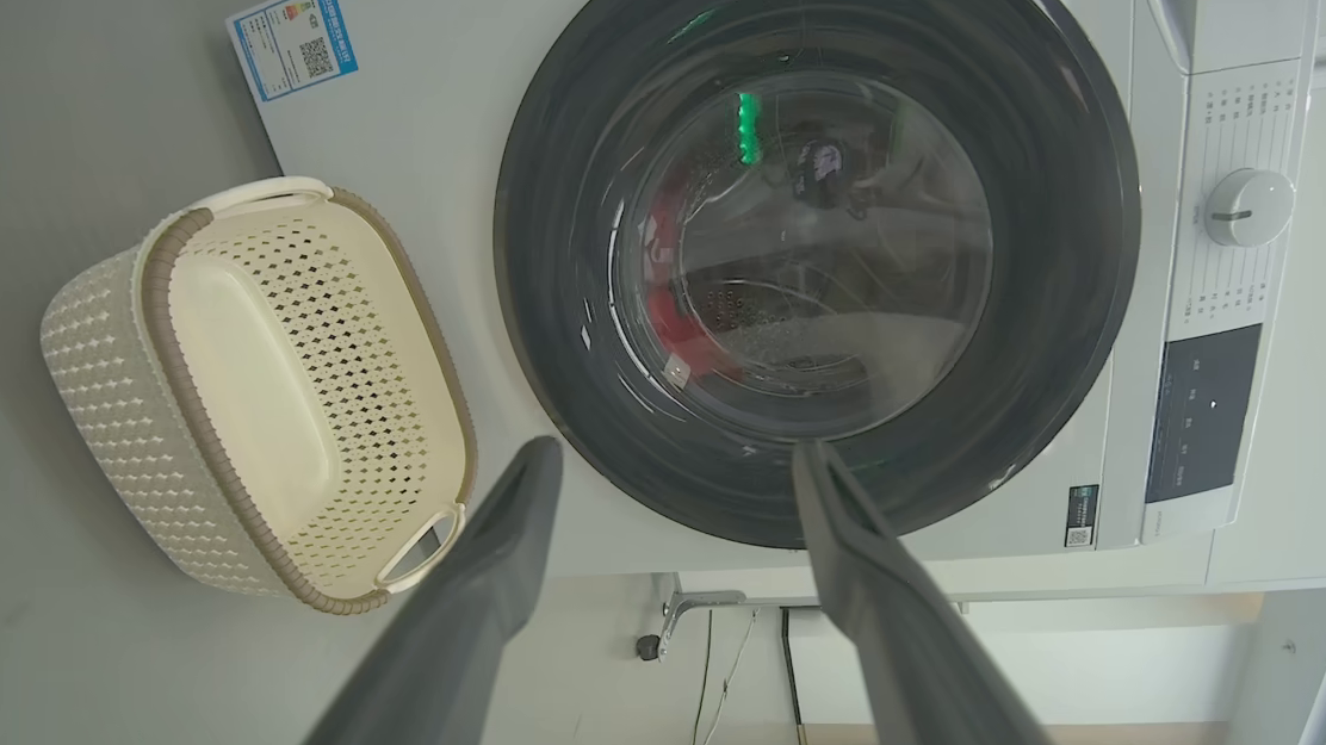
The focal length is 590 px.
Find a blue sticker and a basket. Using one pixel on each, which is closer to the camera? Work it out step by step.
Blue sticker: at (291, 35), depth ≈ 44.5 cm
Basket: at (249, 362), depth ≈ 49.2 cm
Depths: 44.5 < 49.2
Closer: blue sticker
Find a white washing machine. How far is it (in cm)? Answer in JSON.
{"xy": [832, 190], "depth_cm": 49.6}
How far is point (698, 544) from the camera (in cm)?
59.3
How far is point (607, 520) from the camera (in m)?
0.594
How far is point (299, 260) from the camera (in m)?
0.463
